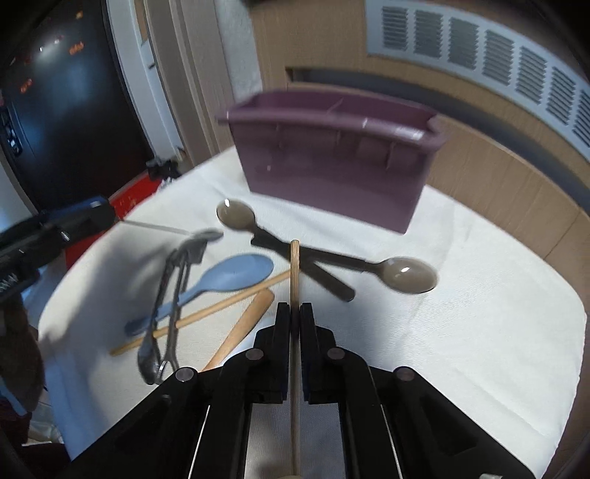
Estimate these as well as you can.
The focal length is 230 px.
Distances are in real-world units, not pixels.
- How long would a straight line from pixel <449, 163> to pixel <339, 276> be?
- 19 centimetres
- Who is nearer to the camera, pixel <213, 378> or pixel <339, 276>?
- pixel <213, 378>
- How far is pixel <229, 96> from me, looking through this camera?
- 28 centimetres
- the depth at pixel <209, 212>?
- 24 centimetres
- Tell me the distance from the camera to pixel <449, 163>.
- 20 centimetres
